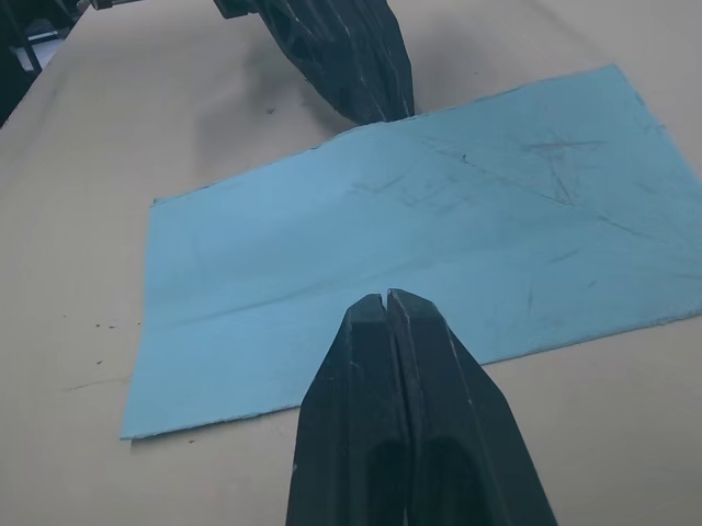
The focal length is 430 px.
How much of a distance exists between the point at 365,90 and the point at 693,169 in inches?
3.58

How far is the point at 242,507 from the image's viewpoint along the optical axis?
0.084 m

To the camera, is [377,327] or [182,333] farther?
[182,333]

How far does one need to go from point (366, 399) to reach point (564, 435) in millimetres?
46

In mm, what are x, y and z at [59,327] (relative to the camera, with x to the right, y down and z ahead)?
(-82, 19, 118)

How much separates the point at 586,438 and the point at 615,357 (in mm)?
18

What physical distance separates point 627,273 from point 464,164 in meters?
0.050

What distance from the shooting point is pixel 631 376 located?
8.6 centimetres

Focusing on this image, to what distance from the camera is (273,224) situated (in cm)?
12.2

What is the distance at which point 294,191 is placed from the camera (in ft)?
0.416

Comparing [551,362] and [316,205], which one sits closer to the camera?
[551,362]

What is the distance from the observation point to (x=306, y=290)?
110 mm

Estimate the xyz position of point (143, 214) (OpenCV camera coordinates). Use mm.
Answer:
(-69, -15, 140)

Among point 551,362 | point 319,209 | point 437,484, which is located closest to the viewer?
point 437,484

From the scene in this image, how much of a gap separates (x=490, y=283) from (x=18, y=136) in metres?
0.211

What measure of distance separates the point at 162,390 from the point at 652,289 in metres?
0.115

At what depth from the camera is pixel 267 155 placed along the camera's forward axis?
0.483 ft

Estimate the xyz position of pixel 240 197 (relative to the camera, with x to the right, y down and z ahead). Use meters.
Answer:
(-0.034, -0.019, 0.131)

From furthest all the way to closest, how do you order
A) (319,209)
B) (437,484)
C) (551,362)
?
(319,209) → (551,362) → (437,484)

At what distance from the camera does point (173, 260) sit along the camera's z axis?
0.405 feet

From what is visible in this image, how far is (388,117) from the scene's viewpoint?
0.430 ft

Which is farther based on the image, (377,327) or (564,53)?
(564,53)

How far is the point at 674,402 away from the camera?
0.083m
